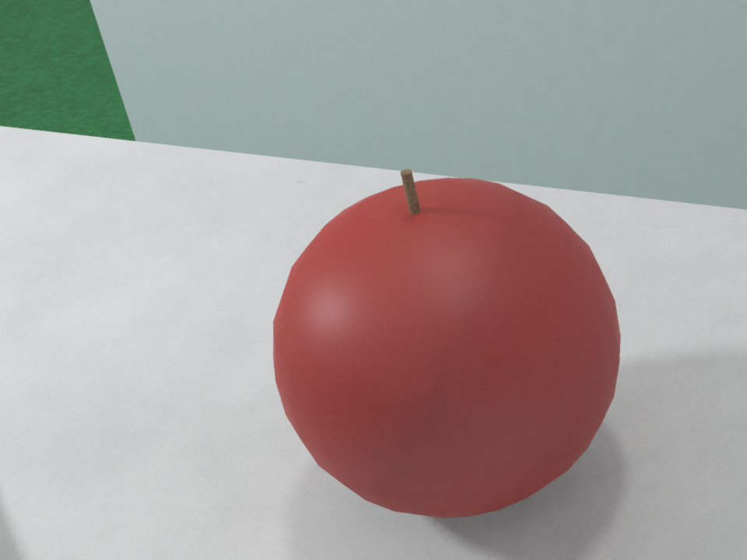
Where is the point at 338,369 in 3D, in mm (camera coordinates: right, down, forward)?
(-7, 19, 347)

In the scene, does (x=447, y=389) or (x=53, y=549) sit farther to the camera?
(x=53, y=549)

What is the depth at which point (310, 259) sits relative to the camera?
1.193ft

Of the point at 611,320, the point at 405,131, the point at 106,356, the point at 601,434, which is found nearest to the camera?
the point at 611,320

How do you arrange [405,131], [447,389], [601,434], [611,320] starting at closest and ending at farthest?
1. [447,389]
2. [611,320]
3. [601,434]
4. [405,131]

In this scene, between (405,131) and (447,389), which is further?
(405,131)

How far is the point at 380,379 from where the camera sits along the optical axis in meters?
0.34

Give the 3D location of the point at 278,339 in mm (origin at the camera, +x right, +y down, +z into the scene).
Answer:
(-21, 13, 365)

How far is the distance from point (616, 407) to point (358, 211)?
0.290 ft

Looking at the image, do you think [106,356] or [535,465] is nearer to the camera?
[535,465]

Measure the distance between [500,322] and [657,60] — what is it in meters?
0.54

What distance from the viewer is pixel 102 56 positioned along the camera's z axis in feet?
7.45

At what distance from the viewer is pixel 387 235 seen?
0.35 m

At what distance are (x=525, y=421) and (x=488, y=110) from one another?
23.59 inches

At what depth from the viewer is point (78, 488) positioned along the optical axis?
16.69 inches

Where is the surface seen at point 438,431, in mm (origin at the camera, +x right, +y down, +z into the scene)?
(14, 32, 342)

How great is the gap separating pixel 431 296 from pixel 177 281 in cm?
17.5

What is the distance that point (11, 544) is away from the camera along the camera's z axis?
0.41 m

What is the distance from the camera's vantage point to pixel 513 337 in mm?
340

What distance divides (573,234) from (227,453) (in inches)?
4.51

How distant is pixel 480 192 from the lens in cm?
36.4

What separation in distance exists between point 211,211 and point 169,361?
0.08 metres

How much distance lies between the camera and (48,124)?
212.0 centimetres
